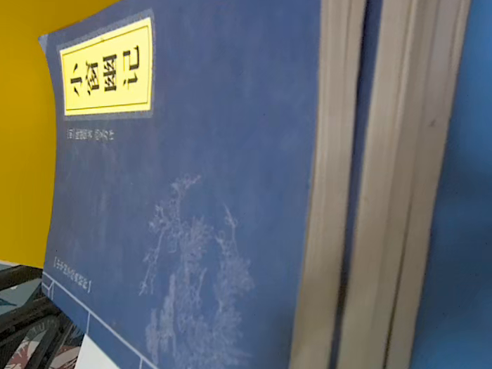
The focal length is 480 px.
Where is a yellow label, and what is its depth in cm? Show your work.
Position in the image: (105, 65)
Edge pixels: (105, 33), (110, 112)
Size in the image = sqrt((110 - 105)^2 + (112 - 33)^2) = 79 px
True size: about 3.0 cm
Distance from the camera = focal length * true size / size in the image = 480 * 3.0 / 79 = 18.2 cm
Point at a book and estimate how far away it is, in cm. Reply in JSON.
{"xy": [204, 83], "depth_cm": 13.6}
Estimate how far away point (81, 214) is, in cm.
21.1
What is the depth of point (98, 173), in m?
0.20
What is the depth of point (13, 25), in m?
0.24
